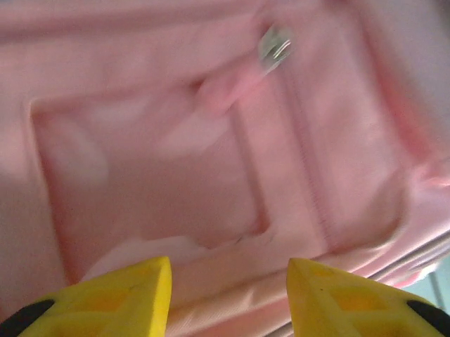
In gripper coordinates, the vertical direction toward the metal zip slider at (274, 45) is up.
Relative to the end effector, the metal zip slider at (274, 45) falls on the right.
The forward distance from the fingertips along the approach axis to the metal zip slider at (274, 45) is 5 centimeters.
